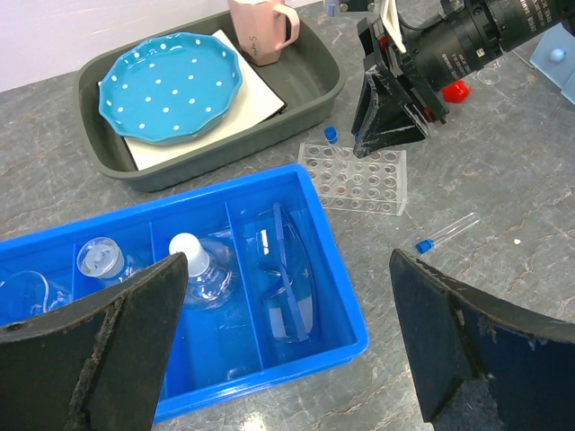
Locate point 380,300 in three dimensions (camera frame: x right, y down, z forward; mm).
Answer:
(95, 90, 381)

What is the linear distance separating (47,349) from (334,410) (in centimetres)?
32.4

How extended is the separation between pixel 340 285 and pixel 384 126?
0.520ft

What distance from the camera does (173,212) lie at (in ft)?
1.203

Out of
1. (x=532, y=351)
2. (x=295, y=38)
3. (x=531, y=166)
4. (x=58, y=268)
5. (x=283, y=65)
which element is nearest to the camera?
(x=532, y=351)

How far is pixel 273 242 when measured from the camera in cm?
40.8

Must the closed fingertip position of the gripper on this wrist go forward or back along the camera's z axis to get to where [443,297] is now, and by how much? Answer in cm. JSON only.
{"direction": "back", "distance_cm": 5.2}

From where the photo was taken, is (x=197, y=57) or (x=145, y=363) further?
(x=197, y=57)

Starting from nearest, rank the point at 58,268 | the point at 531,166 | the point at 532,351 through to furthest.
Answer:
the point at 532,351, the point at 58,268, the point at 531,166

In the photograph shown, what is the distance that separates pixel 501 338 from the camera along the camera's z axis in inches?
2.76

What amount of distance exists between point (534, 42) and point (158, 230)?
645 millimetres

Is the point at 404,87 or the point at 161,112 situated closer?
the point at 404,87

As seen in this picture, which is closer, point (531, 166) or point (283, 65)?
point (531, 166)

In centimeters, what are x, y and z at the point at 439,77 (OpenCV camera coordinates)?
(12.1, -11.5, 28.8)

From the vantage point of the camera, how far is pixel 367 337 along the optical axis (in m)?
0.284

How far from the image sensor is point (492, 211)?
1.395 ft

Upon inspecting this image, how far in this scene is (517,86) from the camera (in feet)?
1.716

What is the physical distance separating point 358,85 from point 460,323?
51.5 cm

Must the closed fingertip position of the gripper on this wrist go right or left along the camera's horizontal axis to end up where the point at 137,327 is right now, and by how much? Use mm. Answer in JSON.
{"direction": "left", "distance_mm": 44}

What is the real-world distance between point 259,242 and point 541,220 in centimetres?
33.6

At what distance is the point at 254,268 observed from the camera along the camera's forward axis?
398 millimetres

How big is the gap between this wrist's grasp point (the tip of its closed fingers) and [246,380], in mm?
166

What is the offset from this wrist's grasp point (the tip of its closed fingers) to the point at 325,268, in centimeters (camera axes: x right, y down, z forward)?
(3.4, 3.2, 19.7)

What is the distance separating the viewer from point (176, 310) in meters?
0.135

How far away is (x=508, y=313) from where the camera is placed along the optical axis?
82 millimetres

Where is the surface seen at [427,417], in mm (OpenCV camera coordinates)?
(43, 64, 111)

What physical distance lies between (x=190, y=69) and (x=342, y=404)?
467mm
